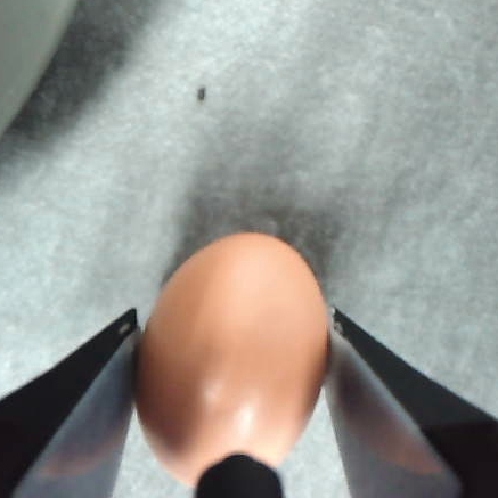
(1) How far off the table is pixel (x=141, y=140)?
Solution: 0.0cm
